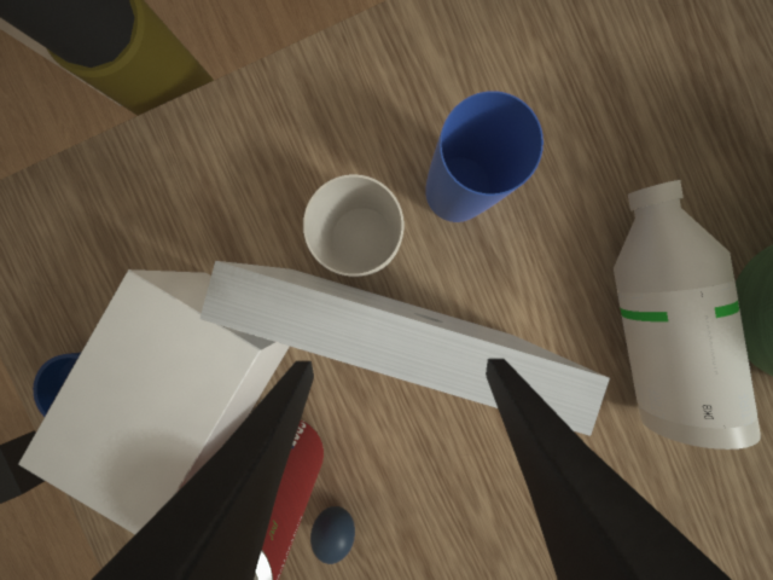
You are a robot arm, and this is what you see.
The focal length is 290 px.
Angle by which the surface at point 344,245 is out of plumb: 90 degrees
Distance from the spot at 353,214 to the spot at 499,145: 12.6 cm
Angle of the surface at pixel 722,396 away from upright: 77 degrees
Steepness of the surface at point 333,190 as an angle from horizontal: 88 degrees
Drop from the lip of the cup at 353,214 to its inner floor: 5.9 cm
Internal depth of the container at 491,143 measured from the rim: 8.3 cm
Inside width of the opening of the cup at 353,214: 6.4 cm
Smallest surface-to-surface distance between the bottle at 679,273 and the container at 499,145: 10.0 cm
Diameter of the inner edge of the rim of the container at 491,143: 5.8 cm
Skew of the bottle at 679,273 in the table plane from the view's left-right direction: 78 degrees
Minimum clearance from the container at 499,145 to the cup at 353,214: 3.1 cm
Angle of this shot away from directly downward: 2 degrees
